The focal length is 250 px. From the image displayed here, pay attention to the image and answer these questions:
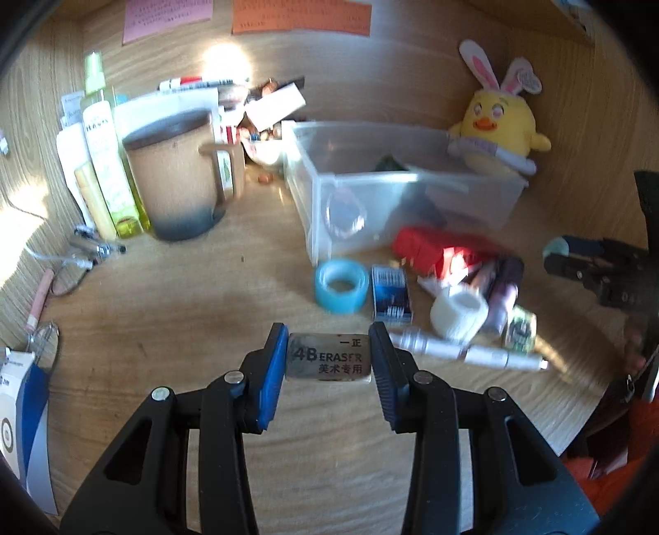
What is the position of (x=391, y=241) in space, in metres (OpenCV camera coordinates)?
(0.058, -0.022, 0.225)

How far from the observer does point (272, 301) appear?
0.594ft

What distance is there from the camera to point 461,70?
12.80 inches

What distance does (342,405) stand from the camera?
0.130 metres

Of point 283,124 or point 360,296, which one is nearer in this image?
point 360,296

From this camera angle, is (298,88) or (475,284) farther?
(298,88)

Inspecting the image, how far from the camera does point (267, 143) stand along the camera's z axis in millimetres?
279

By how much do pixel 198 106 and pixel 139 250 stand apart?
6.35 inches

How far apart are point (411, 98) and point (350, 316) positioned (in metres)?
0.409

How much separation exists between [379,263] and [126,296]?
22.9 cm

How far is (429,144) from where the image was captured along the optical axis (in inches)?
12.77

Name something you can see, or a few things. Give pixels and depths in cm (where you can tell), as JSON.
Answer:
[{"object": "clear plastic bin", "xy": [405, 181]}, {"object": "blue staple box", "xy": [391, 293], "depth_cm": 18.2}, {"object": "blue tape roll", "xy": [341, 284], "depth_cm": 19.5}, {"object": "brown mug", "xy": [173, 173], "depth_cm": 16.9}, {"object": "cable", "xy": [84, 263]}, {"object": "white pen", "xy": [465, 352], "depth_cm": 14.4}]

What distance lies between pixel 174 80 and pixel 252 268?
0.321m

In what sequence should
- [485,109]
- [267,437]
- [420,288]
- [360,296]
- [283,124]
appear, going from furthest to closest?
[485,109] > [283,124] > [420,288] > [360,296] > [267,437]

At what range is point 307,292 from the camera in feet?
0.619

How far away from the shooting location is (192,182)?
184 mm

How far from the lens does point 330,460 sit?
0.106m

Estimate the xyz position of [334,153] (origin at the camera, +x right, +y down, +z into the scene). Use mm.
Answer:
(8, -144, 304)
